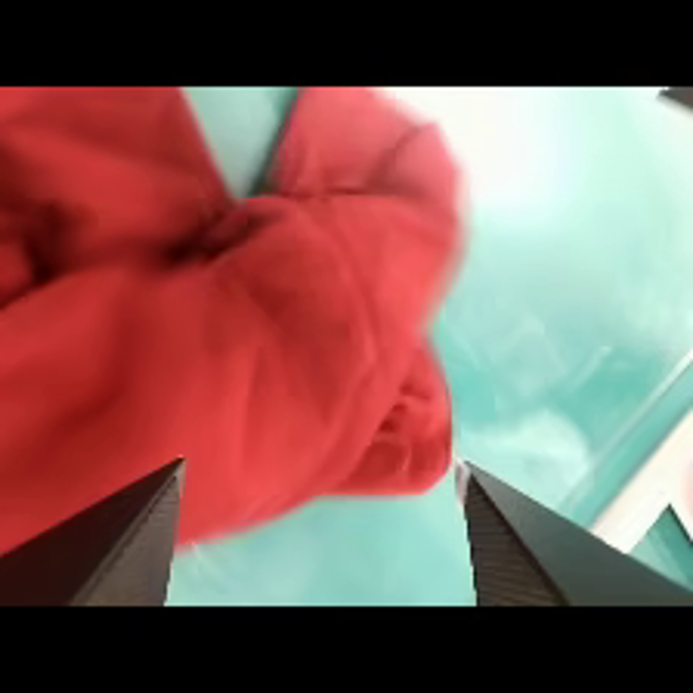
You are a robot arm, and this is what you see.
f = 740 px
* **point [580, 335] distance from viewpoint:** 41.7 cm
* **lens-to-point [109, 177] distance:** 28.8 cm
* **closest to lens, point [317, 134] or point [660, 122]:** Point [317, 134]
